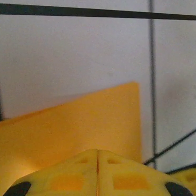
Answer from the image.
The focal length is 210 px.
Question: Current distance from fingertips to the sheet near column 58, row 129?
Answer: Around 22 millimeters

